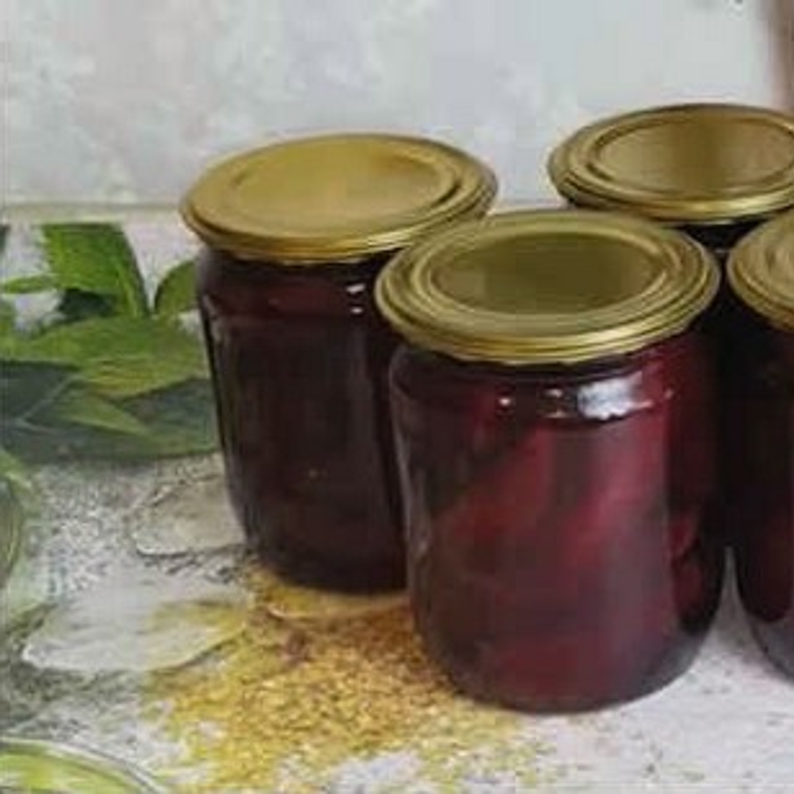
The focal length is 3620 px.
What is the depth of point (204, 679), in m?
0.987
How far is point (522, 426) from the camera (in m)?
0.923
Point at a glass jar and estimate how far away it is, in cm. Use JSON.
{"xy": [558, 455], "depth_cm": 92.7}
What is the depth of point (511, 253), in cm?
96.2
